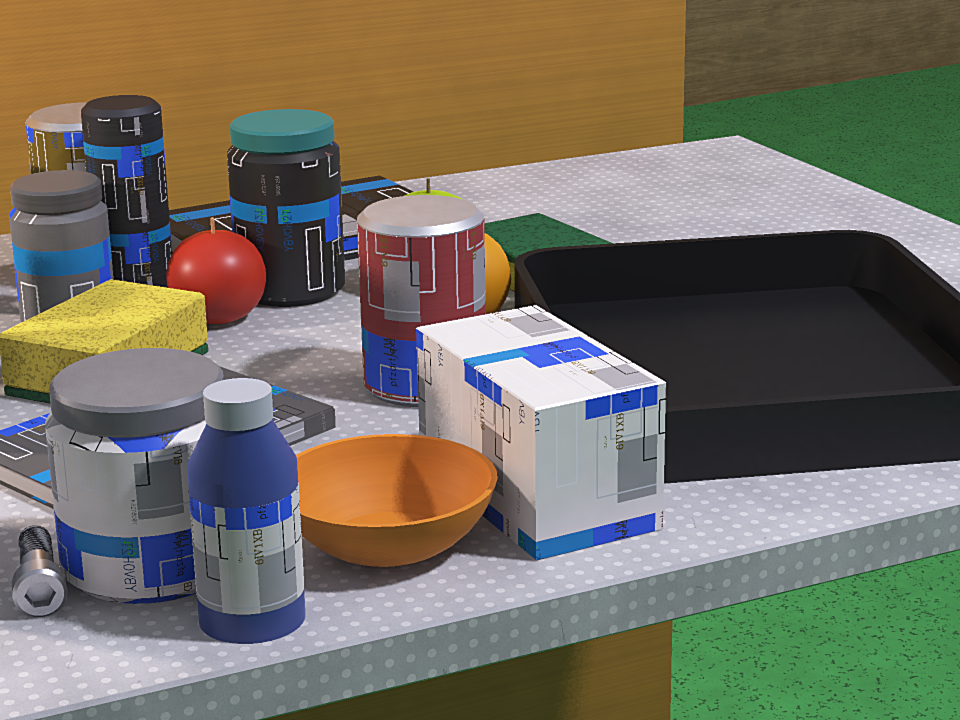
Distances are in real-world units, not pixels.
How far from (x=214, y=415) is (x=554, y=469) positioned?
0.176m

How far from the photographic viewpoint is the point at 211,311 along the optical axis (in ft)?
4.062

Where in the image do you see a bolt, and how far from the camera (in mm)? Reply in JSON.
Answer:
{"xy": [38, 575], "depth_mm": 878}

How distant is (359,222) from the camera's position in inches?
43.47

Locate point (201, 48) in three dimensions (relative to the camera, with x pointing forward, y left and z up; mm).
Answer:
(1603, 233, 261)

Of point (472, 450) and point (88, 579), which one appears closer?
point (88, 579)

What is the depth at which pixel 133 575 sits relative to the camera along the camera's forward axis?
886 mm

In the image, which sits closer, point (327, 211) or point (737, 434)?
point (737, 434)

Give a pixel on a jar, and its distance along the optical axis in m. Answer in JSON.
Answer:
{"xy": [127, 470], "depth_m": 0.867}

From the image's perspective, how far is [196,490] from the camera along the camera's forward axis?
843 millimetres

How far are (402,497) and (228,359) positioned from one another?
259 millimetres

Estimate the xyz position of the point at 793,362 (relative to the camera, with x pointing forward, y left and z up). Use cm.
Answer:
(117.1, -19.2, -0.2)

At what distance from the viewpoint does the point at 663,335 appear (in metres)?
1.220

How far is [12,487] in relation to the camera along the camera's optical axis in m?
1.021

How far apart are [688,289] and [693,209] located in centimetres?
21.9

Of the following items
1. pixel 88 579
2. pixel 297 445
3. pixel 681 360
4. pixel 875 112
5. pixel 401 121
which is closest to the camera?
pixel 88 579

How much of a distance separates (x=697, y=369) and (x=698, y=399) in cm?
4.9

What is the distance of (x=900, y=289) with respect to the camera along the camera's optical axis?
4.118ft

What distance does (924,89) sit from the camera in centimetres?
578.7
